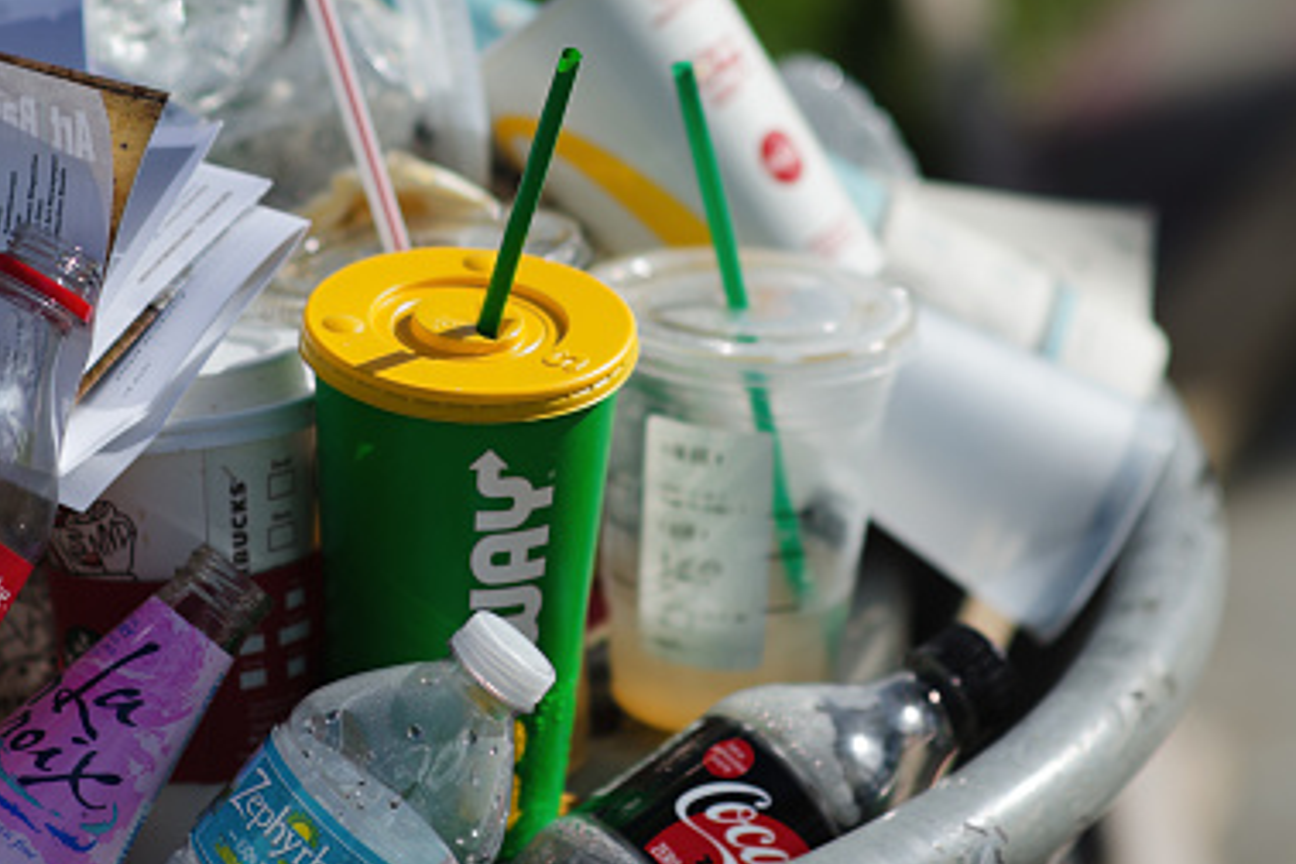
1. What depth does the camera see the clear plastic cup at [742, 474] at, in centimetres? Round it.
85
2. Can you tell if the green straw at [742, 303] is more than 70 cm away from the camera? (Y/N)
Y.
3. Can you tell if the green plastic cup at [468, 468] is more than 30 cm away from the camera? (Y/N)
Y.
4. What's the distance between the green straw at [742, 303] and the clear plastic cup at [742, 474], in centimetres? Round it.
5
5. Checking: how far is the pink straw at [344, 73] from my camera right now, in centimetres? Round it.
85
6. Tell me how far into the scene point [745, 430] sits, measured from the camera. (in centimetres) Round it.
85
